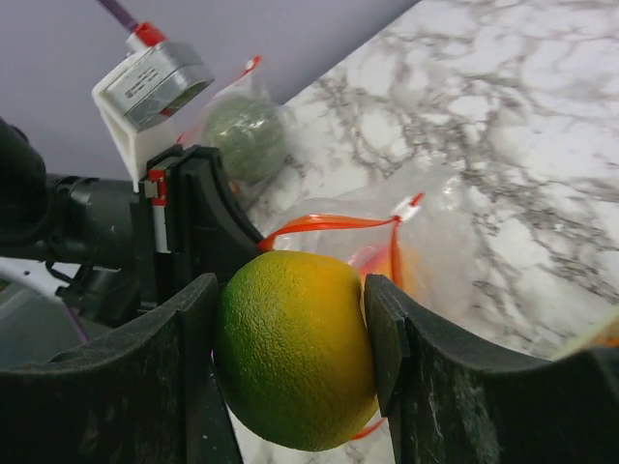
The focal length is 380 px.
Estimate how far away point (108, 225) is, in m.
0.218
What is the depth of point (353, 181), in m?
0.513
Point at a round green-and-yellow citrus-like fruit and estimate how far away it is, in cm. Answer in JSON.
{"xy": [295, 386], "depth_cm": 11.0}
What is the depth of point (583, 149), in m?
0.397
